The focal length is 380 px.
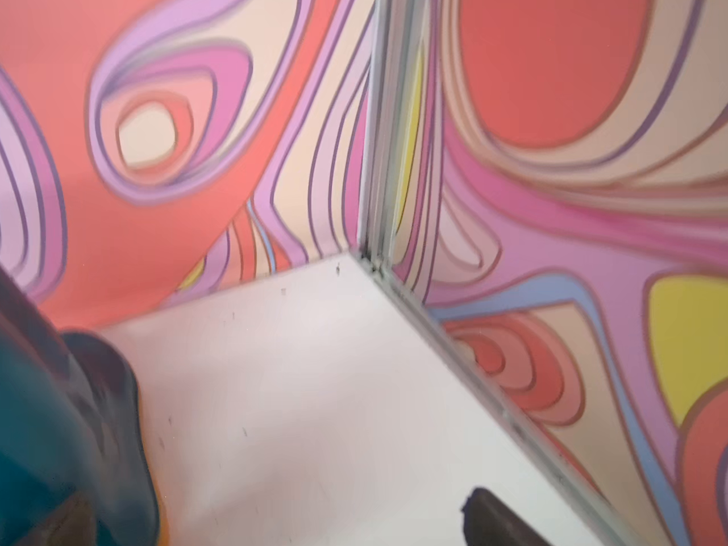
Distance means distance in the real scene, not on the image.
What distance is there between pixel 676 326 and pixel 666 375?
3.3 cm

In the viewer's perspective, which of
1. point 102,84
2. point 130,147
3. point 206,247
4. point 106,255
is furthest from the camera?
point 206,247

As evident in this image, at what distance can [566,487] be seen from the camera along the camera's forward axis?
13.42 inches

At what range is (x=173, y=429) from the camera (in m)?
0.308

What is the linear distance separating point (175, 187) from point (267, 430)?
26.1cm

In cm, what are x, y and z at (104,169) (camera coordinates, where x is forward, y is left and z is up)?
(34.7, 26.4, 9.9)

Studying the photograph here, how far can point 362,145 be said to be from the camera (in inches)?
19.16

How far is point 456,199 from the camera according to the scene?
1.393 feet

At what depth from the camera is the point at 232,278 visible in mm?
481

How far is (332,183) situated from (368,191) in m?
0.052

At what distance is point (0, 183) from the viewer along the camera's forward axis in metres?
0.304

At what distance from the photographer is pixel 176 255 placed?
1.403 ft

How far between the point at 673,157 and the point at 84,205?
0.468m

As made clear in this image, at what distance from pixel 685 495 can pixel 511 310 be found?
0.529 ft

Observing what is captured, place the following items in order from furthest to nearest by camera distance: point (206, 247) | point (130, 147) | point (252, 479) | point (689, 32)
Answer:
point (206, 247) → point (130, 147) → point (252, 479) → point (689, 32)

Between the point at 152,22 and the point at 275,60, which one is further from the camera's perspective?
the point at 275,60

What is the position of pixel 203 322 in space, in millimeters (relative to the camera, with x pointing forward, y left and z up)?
(406, 185, -53)

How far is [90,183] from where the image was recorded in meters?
0.346

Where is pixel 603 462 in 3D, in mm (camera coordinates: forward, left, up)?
(348, -186, -144)

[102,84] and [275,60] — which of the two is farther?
[275,60]

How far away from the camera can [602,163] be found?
294 mm

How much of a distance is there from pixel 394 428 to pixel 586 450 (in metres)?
0.157
